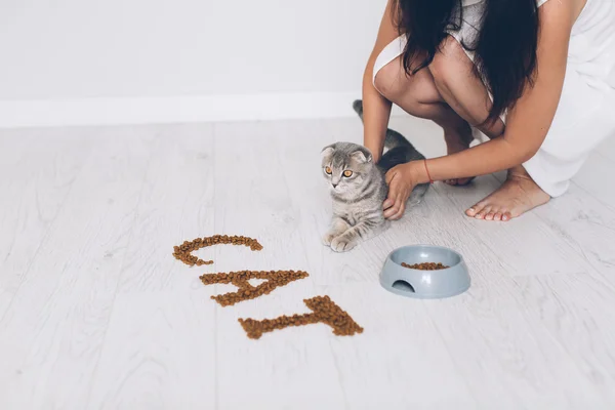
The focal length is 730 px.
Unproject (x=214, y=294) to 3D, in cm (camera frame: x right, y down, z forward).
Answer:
(-19, 18, 148)

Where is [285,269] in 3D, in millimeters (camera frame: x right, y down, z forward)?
(-48, 140, 1599)

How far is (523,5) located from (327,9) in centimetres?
136

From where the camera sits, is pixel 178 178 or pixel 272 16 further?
pixel 272 16

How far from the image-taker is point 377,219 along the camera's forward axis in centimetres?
176

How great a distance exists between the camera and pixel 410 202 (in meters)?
1.92

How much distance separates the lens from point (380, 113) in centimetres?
194

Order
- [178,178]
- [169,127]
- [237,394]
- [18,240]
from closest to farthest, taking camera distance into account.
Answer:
[237,394] < [18,240] < [178,178] < [169,127]

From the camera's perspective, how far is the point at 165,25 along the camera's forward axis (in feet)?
8.89

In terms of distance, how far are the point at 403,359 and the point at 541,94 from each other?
0.71 meters

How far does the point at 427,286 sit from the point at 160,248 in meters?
0.64

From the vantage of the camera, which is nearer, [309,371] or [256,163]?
[309,371]

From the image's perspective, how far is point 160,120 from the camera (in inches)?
111

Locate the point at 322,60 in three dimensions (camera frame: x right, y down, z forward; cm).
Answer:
(6, -56, 284)

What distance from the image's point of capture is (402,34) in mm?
1815

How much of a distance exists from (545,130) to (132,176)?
3.92 feet

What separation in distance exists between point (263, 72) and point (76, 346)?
173 centimetres

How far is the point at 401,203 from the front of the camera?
5.87 feet

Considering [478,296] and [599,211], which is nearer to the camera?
[478,296]

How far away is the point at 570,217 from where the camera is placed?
1878 millimetres

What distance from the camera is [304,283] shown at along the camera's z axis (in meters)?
1.53

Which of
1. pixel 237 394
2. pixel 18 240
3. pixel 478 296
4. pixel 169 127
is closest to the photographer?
pixel 237 394

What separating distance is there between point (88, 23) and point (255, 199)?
44.8 inches
